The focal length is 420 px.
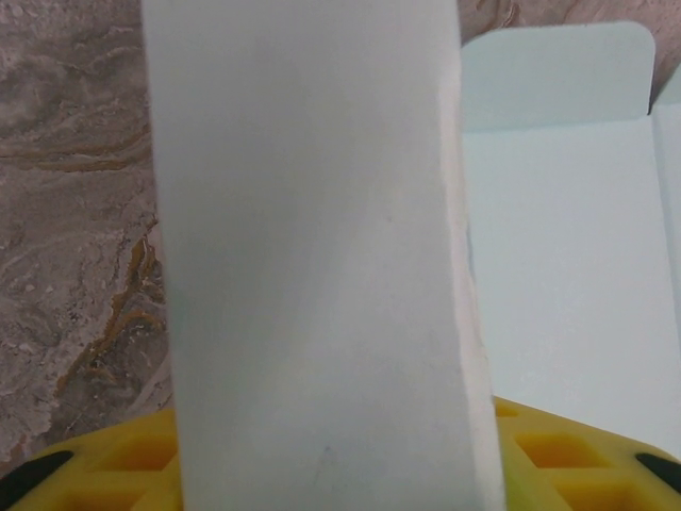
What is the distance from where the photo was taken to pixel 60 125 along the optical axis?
0.151 meters

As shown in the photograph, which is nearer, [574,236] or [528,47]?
[528,47]

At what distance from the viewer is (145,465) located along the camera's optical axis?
64 mm

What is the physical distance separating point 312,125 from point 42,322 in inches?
6.07

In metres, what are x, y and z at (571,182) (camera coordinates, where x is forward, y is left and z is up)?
(0.159, -0.087, 0.028)

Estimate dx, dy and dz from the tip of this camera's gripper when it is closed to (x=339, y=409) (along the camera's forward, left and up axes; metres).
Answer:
(-0.052, 0.002, 0.020)

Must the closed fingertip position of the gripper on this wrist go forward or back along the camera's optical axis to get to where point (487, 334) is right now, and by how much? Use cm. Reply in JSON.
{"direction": "forward", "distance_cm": 6.2}

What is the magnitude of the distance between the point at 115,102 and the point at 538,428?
16.7 cm

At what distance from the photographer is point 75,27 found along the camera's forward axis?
152mm

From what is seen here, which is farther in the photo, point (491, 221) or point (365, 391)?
point (491, 221)

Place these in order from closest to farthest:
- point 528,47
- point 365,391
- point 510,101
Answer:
1. point 365,391
2. point 528,47
3. point 510,101

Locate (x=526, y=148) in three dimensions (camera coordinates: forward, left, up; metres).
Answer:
(0.158, -0.069, 0.041)

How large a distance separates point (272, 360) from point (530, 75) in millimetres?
144

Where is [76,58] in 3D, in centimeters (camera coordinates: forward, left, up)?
(15.2, 9.9, 7.3)

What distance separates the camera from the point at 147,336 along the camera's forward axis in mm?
150

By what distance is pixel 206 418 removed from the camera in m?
0.041

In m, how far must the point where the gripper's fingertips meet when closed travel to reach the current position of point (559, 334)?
0.101

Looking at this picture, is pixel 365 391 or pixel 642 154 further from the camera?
pixel 642 154

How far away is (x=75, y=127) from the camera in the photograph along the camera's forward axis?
151mm

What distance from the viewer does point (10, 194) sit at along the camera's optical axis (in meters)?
0.149

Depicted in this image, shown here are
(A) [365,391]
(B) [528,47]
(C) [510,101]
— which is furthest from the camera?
(C) [510,101]

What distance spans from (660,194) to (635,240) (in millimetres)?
21

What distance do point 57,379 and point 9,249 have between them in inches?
1.96

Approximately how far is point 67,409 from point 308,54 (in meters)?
0.161

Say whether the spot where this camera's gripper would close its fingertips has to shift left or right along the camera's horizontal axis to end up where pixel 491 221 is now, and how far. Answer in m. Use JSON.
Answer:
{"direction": "right", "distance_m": 0.053}

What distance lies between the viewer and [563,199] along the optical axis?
158 millimetres

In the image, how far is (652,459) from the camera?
0.061 metres
